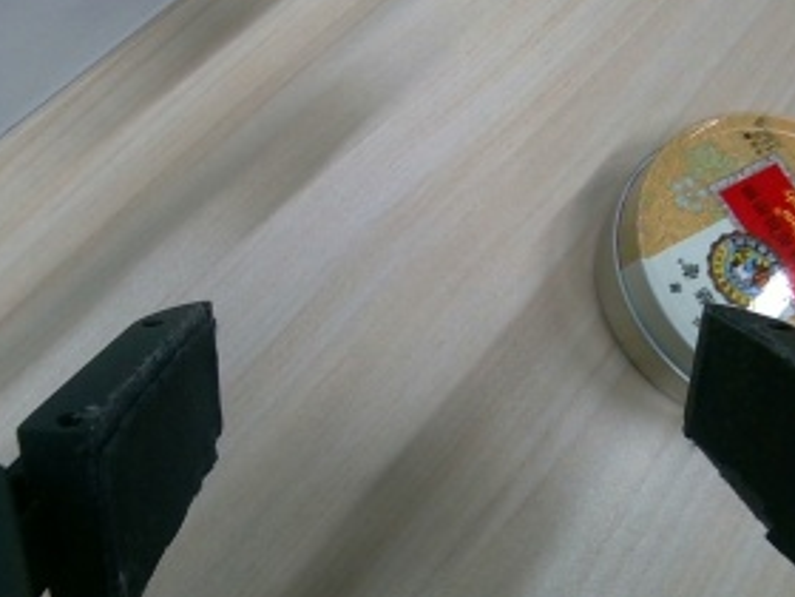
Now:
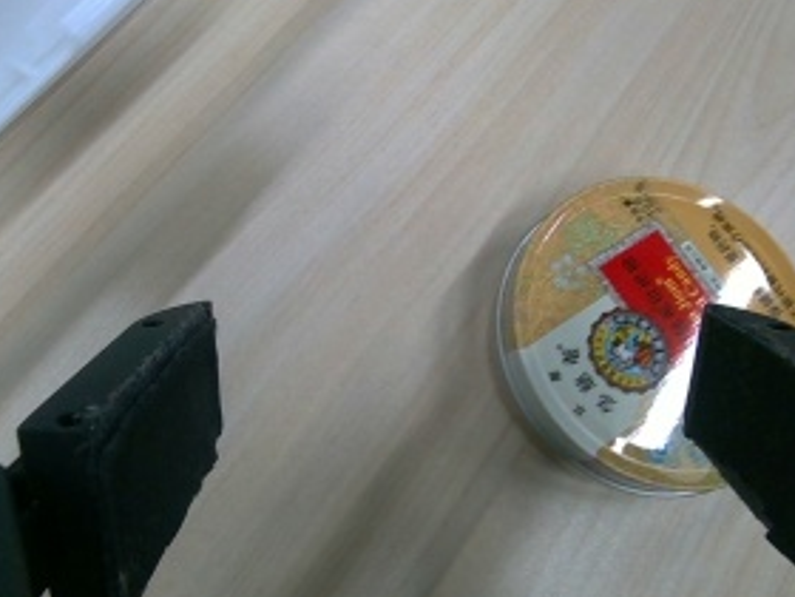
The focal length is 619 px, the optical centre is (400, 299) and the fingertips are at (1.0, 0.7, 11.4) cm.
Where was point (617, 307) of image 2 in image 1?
[736, 231]
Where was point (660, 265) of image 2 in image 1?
[778, 196]
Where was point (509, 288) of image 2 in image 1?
[629, 205]
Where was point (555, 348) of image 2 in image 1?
[675, 261]
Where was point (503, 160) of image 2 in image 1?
[613, 101]
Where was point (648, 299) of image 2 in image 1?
[766, 227]
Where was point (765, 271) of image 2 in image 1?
out of view
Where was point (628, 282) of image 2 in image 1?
[747, 209]
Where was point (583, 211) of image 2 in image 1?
[704, 139]
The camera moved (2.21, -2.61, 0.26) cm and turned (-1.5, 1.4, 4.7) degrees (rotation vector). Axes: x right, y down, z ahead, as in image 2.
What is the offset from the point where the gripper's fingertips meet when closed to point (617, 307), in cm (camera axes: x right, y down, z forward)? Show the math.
Same point in image 1: (736, 231)
Lens distortion: small
With the camera's turn undone = (736, 231) rotated by (1.5, -1.4, -4.7) degrees = (711, 189)
Disparity in y = 189 - 307 = -118 px
Pixels from centre = 189 - 299 = -110 px
Depth = (focal length * move down - pixels from centre * move ahead) / disparity = (619 * (-2.61) - (-110) * 0.26) / (-118) = (-1615.59 - (-28.6)) / (-118) = -1586.99 / (-118) = 13.4 cm
Right of the camera = (x - centre x) * depth / focal length = (617 - 400) * 13.4 / 619 = 4.7 cm
Down from the camera = (y - centre y) * depth / focal length = (307 - 299) * 13.4 / 619 = 0.2 cm
From the fingertips = (right, down, depth) - fingertips = (4.7, 0.2, 13.4) - (1.0, 0.7, 11.4) = (3.7, -0.5, 2.0) cm
Would closing now pinch that exact spot? no
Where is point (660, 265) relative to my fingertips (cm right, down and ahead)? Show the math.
Same point in image 1: (778, 196)
Lens distortion: small
With the camera's turn undone = (778, 196) rotated by (1.5, -1.4, -4.7) degrees = (749, 151)
Disparity in y = 151 - 265 = -114 px
Pixels from centre = 151 - 299 = -148 px
Depth = (focal length * move down - pixels from centre * move ahead) / disparity = (619 * (-2.61) - (-148) * 0.26) / (-114) = (-1615.59 - (-38.48)) / (-114) = -1577.11 / (-114) = 13.8 cm
Right of the camera = (x - centre x) * depth / focal length = (660 - 400) * 13.8 / 619 = 5.8 cm
Down from the camera = (y - centre y) * depth / focal length = (265 - 299) * 13.8 / 619 = -0.8 cm
From the fingertips = (right, down, depth) - fingertips = (5.8, -0.8, 13.8) - (1.0, 0.7, 11.4) = (4.8, -1.5, 2.4) cm
Would closing now pinch that exact spot? no
